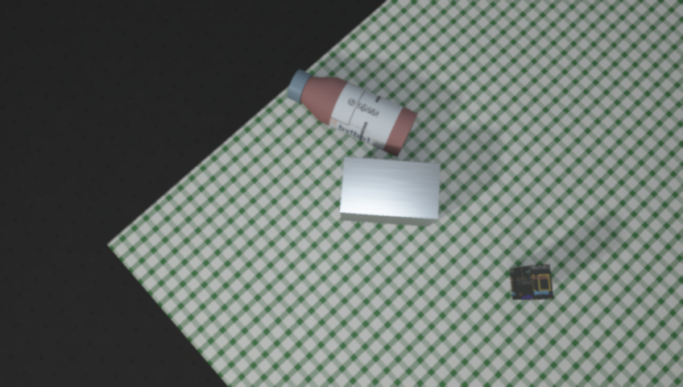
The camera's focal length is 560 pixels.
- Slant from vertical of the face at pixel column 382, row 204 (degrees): 90 degrees
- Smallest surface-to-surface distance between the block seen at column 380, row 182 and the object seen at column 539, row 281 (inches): 3.4 in
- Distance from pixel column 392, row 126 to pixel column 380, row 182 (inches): 2.2 in
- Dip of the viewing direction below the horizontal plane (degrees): 79 degrees
